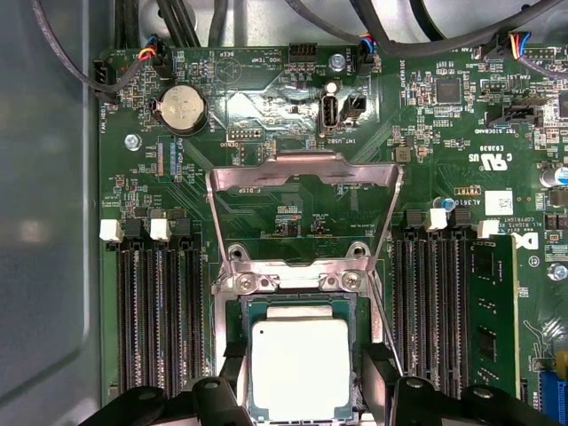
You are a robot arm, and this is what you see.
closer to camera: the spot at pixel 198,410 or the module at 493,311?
the spot at pixel 198,410
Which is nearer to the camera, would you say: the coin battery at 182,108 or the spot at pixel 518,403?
the spot at pixel 518,403
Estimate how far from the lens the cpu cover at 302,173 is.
15.8 cm
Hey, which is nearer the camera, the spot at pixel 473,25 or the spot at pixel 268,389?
the spot at pixel 268,389
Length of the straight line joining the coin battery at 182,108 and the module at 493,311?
15.6 cm
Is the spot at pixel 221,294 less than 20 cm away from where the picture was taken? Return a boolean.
true
